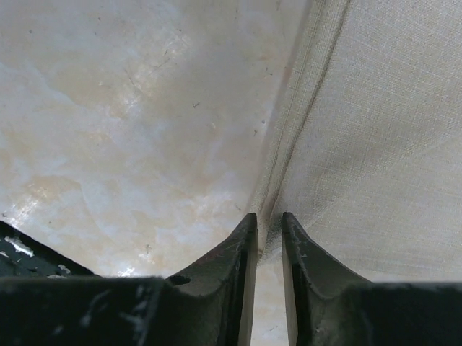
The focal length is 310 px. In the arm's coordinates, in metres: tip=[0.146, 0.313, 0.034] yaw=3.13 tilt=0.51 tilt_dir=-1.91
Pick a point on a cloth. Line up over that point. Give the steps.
Cloth: at (423, 169)
Going straight down, the gripper lands at: (263, 199)
Gap right in the picture ~ 0.090 m
Gap up in the picture ~ 0.013 m
Picture right, in the arm's axes = (cos(yaw), sin(yaw)) = (cos(3.13), sin(3.13)) = (-1.000, 0.012)
Picture up, in the arm's axes = (-sin(yaw), cos(yaw)) = (-0.012, -1.000)
Move = gap right * picture right + gap up * picture up = 0.090 * (-1.000, 0.012) + 0.013 * (-0.012, -1.000) = (-0.090, -0.012) m
Target = tip + move = (0.146, 0.313) + (-0.090, -0.012) = (0.056, 0.301) m
Distance to move = sqrt((-0.090)**2 + (-0.012)**2) = 0.091 m
Lined up already (within 0.02 m)? 0.091 >= 0.02, so no
